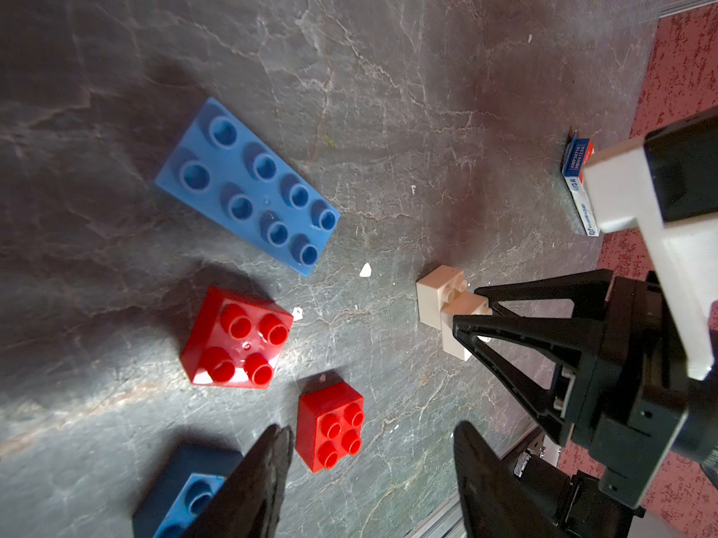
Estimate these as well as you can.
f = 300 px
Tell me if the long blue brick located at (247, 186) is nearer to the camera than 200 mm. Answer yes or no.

Yes.

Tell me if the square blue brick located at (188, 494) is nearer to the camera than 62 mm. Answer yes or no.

No.

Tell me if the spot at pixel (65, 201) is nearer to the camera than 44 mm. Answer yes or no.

No.

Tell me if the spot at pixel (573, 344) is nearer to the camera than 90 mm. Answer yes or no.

No.

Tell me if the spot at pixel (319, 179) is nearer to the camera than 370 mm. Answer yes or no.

Yes.

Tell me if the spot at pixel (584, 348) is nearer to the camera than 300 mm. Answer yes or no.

Yes.

